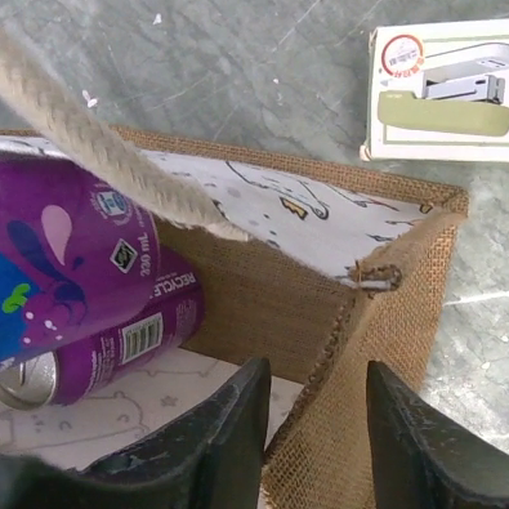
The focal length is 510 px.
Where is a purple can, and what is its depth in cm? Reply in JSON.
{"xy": [34, 257], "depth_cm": 13.3}
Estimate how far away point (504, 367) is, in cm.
26.3
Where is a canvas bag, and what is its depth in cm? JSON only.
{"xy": [282, 304], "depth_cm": 29.6}
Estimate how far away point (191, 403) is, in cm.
27.4
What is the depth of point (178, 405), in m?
0.27
